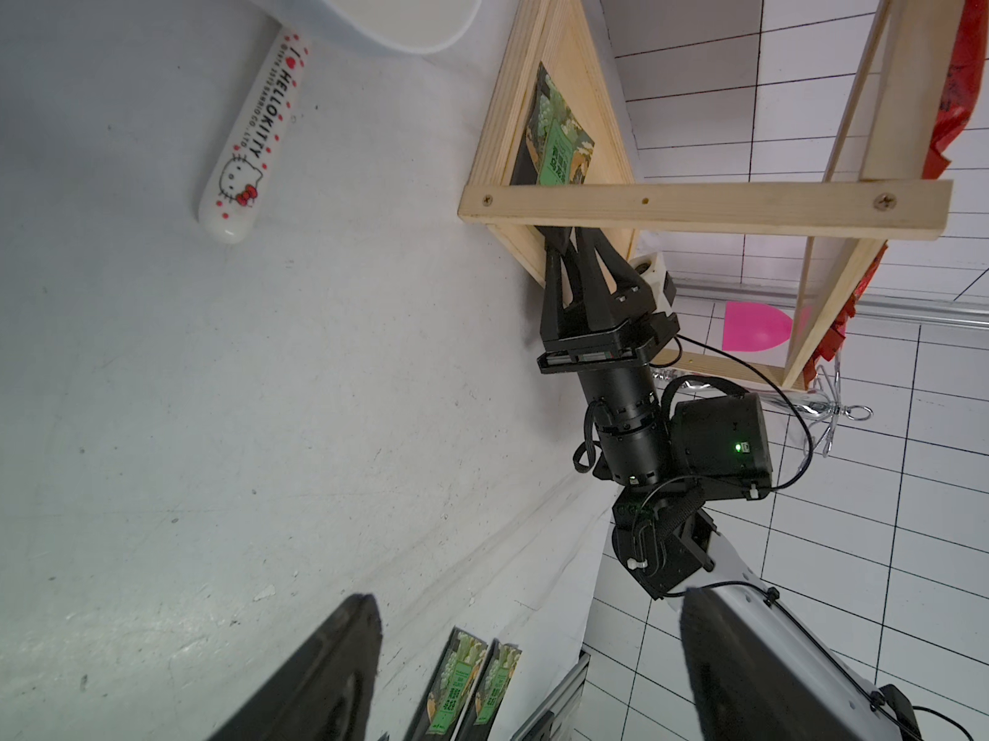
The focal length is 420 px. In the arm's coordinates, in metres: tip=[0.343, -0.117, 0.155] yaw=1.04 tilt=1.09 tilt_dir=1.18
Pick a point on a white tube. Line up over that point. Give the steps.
White tube: at (249, 137)
Going straight down, the gripper lands at: (193, 456)
Error right in the image ≈ 0.041 m
Error up in the image ≈ 0.104 m
Image right, in the arm's axes = (cos(yaw), sin(yaw)) = (cos(1.04), sin(1.04)) = (0.506, 0.862)
Image up, in the arm's axes = (-sin(yaw), cos(yaw)) = (-0.862, 0.506)
Move = error right * image right + error up * image up = 0.041 * (0.506, 0.862) + 0.104 * (-0.862, 0.506) = (-0.069, 0.088) m
Goal = tip + move = (0.343, -0.117) + (-0.069, 0.088) = (0.274, -0.029) m
Distance to move = sqrt((-0.069)^2 + 0.088^2) = 0.112 m
Lined up already (within 0.02 m)? 0.112 >= 0.02, so no
